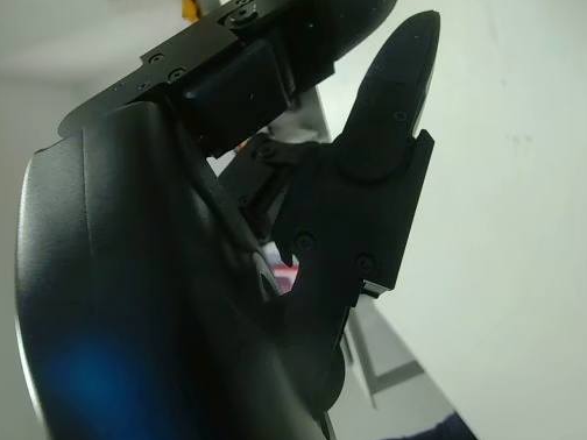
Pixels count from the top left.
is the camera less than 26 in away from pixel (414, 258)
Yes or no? yes
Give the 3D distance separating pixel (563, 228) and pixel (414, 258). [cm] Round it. 26 cm
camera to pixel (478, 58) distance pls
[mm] 245 mm
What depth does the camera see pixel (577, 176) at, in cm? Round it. 22 cm
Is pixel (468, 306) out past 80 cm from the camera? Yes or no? no
